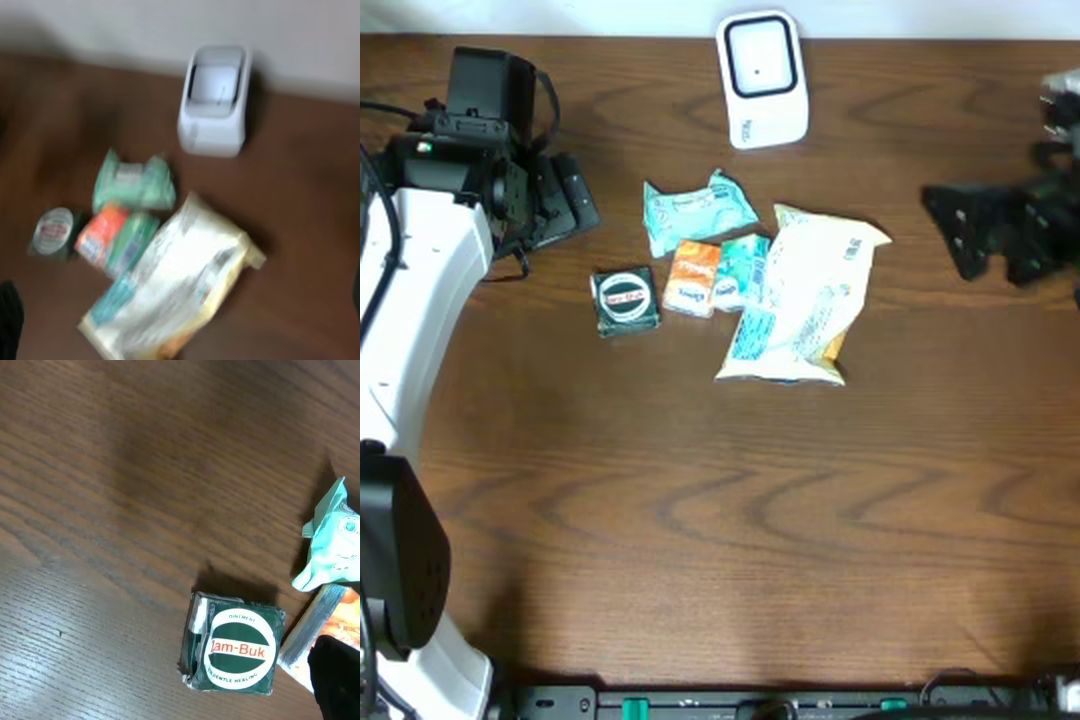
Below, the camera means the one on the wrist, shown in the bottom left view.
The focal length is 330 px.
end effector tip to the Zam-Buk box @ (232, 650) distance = 14.0 centimetres.
